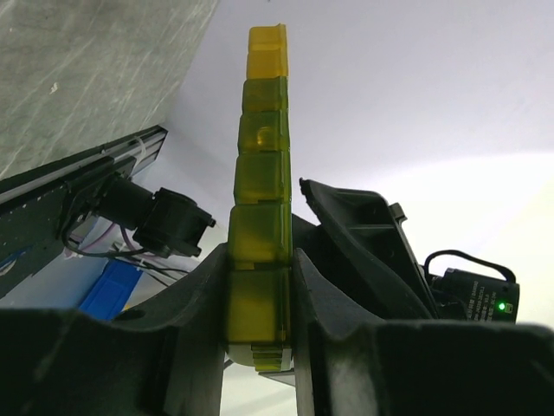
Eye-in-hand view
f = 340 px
**How far does the camera sit from the containers at pixel <260, 173>, in centimeters? Answer in JSON.**
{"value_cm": 14.5}

**How far does the camera sit from the surface at <35, 255>, in centimeters? Answer in JSON.**
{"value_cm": 36.2}

**Which one's nearer, the surface at <338, 166> or the surface at <101, 179>? Answer in JSON.**
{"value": "surface at <101, 179>"}

**Which is further into the scene, the surface at <401, 126> or the surface at <208, 399>? Answer in JSON.**
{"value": "surface at <401, 126>"}

